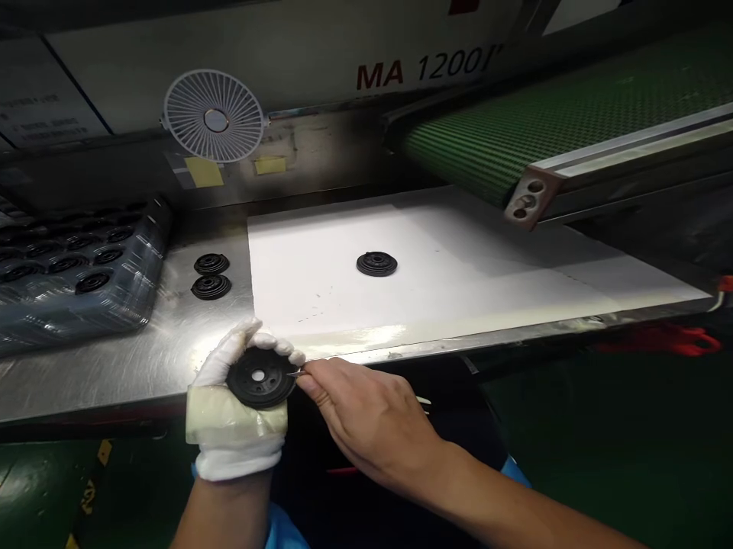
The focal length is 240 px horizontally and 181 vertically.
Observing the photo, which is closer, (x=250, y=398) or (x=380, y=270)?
(x=250, y=398)

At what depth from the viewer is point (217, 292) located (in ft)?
1.075

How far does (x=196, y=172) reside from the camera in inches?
18.00

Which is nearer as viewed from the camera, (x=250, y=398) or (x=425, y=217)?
(x=250, y=398)

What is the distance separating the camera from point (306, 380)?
20.4cm

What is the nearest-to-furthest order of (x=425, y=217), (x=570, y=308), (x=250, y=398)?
(x=250, y=398)
(x=570, y=308)
(x=425, y=217)

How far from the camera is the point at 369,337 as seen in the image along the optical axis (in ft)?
1.048

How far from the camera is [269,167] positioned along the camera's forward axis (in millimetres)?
525

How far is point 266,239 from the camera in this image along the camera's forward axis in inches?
18.02

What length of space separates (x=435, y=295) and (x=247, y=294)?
0.276 m

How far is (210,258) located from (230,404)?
0.327 m

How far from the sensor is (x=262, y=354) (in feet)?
0.709

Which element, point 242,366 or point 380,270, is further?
point 380,270

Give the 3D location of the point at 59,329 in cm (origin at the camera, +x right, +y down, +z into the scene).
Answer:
(-40.5, 10.2, 21.6)

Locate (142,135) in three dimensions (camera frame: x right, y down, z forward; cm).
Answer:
(-48.1, -41.3, 40.0)

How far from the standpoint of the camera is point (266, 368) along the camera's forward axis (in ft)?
0.700

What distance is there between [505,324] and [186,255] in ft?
1.777

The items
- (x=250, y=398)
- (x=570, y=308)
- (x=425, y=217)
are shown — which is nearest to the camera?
(x=250, y=398)

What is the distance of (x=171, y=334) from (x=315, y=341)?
0.669 ft

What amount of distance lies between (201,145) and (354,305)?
41.7cm

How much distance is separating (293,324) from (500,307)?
0.272m

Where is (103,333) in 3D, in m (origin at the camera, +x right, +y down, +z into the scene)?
(-0.366, 0.114, 0.247)

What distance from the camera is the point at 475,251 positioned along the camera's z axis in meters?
0.474
